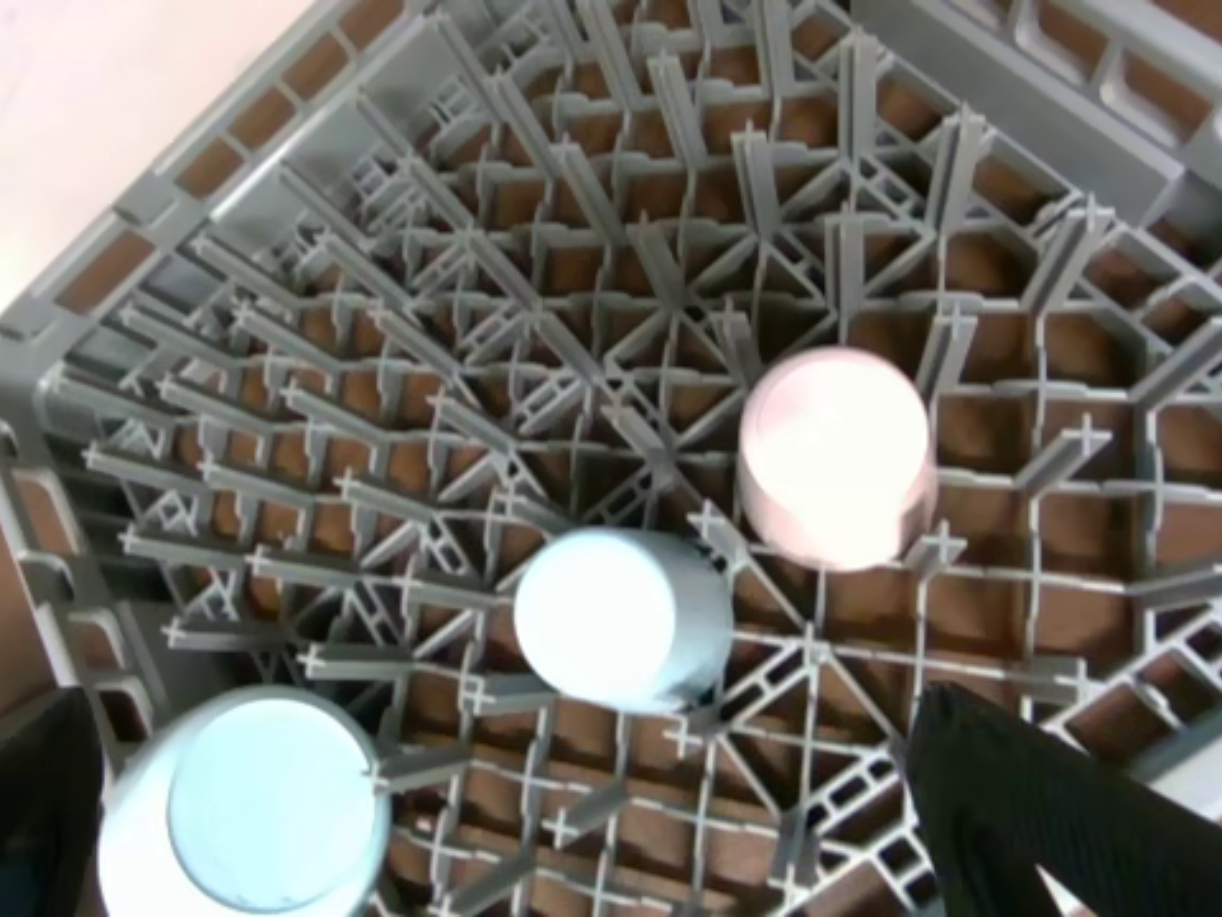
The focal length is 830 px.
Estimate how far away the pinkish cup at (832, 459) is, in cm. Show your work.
Physical size ≈ 5.8 cm
Edge pixels: (739, 459), (933, 459)
Size in the image = 933 - 739 = 194 px
Depth = focal length · physical size / size in the image = 830 · 5.8 / 194 = 24.8 cm
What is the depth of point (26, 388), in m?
0.473
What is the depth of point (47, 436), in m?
0.471
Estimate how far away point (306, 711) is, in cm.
34.8
